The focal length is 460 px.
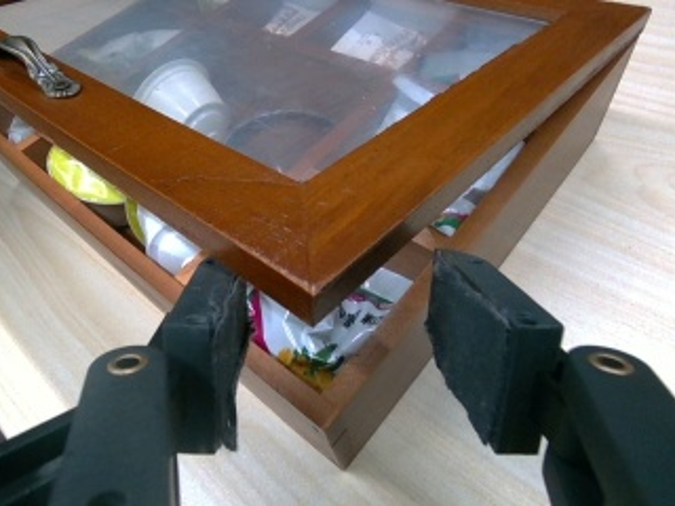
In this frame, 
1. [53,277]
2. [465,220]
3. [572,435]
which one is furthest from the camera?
[53,277]

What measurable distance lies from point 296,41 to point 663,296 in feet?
0.625

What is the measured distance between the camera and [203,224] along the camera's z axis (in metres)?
0.082

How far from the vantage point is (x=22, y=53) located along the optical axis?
14.2 centimetres

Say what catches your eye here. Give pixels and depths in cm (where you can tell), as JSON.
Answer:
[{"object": "yellow-topped capsule", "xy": [79, 178]}, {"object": "curved metal handle", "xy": [32, 66], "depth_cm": 13.8}]

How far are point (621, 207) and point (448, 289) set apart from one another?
0.154 m

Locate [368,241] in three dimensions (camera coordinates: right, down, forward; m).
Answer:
(0.005, -0.002, 0.079)

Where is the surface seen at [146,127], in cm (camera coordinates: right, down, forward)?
(-4.7, -3.1, 11.0)

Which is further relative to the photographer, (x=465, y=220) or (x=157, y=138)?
(x=465, y=220)

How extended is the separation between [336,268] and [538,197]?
13.9 cm

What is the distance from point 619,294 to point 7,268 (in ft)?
0.924

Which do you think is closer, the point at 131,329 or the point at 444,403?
the point at 444,403

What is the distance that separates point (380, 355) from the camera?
0.399ft

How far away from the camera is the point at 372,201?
3.37 inches

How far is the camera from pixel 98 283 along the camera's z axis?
0.212 metres

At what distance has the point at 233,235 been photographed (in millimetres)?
79

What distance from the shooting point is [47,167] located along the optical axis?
0.205m

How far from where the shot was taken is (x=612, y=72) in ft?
0.610
